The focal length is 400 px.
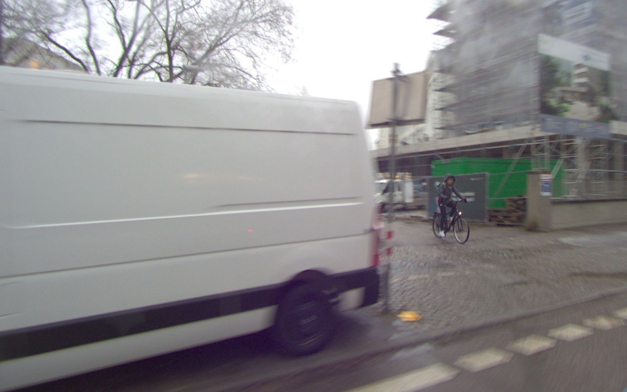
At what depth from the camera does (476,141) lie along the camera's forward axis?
111 ft

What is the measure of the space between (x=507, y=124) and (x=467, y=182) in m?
22.5

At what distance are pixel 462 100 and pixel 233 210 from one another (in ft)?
133

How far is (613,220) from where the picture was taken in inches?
602

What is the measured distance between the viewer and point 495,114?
36.3m

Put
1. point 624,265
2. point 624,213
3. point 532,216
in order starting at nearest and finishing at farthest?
point 624,265, point 532,216, point 624,213

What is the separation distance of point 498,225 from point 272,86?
1314 cm

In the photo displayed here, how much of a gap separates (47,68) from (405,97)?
13.0 feet

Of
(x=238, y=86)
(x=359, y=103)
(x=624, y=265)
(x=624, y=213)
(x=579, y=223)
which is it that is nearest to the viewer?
(x=238, y=86)

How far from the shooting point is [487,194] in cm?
1523

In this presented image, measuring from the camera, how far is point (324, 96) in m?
4.05

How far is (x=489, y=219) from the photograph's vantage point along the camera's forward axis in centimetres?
1544

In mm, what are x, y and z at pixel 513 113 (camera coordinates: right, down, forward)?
(18013, -7165, 35634)

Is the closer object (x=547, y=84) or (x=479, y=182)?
(x=547, y=84)

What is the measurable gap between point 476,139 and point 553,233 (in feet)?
74.7

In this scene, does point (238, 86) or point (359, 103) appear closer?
point (238, 86)

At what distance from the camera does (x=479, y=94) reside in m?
37.6

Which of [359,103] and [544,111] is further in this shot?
[544,111]

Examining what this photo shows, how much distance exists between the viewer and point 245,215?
3.47 m

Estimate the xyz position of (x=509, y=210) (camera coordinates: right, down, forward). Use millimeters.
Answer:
(7453, 524, 15096)

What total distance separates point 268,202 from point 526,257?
744 cm

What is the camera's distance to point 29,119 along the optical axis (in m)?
2.79

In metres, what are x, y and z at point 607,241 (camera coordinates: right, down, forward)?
(8.13, 1.21, 10.96)
